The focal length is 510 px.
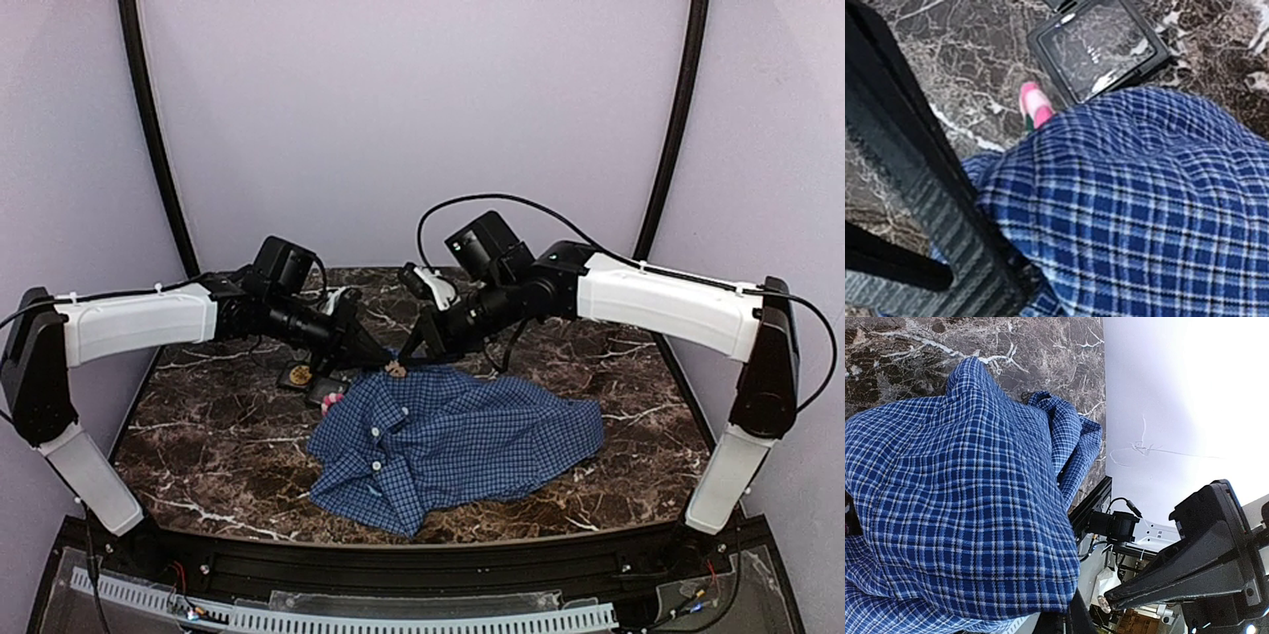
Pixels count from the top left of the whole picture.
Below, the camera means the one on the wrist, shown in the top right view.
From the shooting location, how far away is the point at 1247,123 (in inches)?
10.76

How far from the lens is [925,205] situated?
0.313 feet

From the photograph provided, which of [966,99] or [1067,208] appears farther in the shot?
[966,99]

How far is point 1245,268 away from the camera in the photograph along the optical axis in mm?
126

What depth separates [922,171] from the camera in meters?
0.093

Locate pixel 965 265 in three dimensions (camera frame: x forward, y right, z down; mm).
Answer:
(100, -18, 21)

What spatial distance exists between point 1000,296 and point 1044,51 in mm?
238

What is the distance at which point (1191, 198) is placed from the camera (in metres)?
0.125

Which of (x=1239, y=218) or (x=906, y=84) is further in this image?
(x=1239, y=218)

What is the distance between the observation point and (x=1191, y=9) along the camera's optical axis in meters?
0.298

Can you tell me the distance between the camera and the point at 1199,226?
0.123 m

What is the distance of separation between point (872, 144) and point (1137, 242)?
0.205 ft

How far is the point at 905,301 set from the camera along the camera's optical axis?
3.95 inches

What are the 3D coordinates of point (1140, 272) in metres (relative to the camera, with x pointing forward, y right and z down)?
(0.115, 0.020, 0.026)

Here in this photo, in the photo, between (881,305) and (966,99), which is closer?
(881,305)

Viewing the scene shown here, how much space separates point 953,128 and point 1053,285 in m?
0.257
